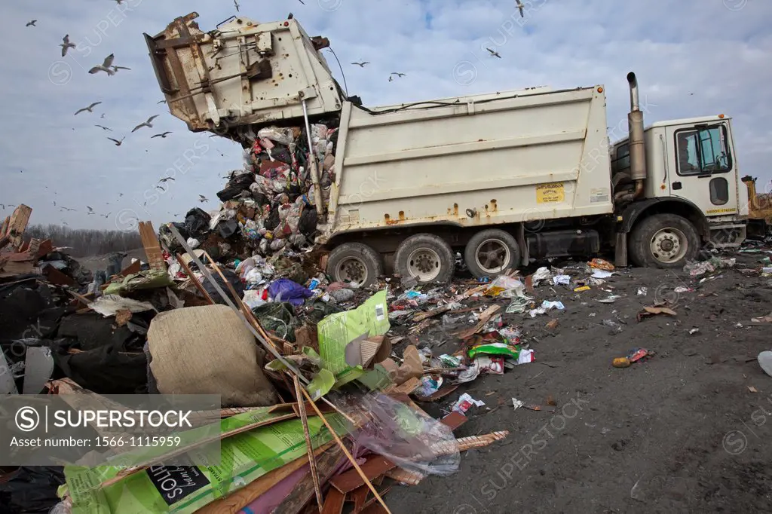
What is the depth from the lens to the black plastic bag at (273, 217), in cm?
619.9
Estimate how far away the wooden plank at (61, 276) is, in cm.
365.2
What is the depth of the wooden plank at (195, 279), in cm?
269.3
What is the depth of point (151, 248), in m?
2.369
